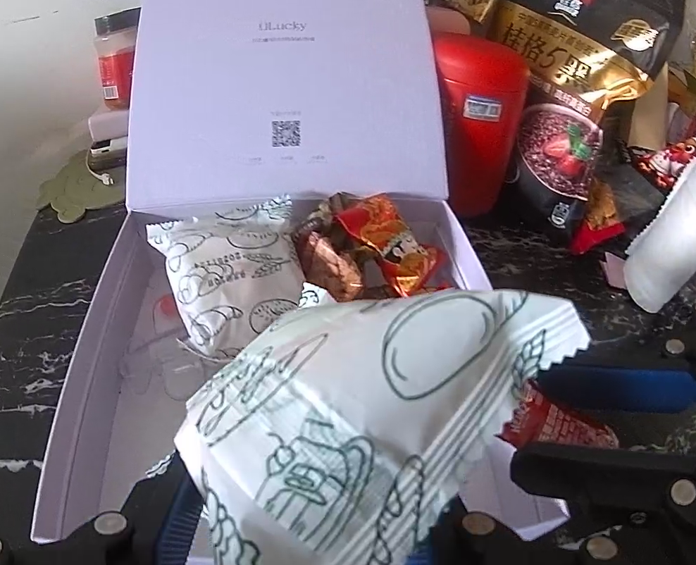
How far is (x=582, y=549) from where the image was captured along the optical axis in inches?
2.53

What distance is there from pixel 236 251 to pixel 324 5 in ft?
0.69

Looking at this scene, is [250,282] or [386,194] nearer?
[250,282]

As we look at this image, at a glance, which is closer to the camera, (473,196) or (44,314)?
(44,314)

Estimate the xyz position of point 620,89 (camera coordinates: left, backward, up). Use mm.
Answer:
(-228, -280, 162)

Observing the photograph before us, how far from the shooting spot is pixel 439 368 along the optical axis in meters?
0.07

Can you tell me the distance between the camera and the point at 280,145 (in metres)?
0.28

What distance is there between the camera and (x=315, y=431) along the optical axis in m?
0.07

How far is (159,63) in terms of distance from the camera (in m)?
0.27

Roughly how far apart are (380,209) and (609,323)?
8.50 inches

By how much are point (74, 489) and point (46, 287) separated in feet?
0.66

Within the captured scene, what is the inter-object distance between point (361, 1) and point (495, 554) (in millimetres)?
349

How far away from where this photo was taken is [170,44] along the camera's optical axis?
26.9cm

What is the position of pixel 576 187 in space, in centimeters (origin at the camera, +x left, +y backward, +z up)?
(-20.7, -34.5, 8.8)

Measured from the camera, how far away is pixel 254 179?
0.28 m

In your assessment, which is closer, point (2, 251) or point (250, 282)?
point (250, 282)

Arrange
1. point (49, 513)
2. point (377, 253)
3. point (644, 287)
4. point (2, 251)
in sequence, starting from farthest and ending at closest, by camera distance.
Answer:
point (2, 251) > point (644, 287) > point (377, 253) > point (49, 513)

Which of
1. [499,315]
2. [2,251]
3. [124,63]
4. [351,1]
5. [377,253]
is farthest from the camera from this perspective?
[2,251]

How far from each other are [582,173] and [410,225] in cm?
17.7

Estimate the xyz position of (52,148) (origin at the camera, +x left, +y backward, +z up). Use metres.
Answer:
(0.363, -0.435, 0.181)

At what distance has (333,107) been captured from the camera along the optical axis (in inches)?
11.22

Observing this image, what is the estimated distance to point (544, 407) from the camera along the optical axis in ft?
0.39

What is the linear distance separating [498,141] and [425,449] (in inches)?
12.69
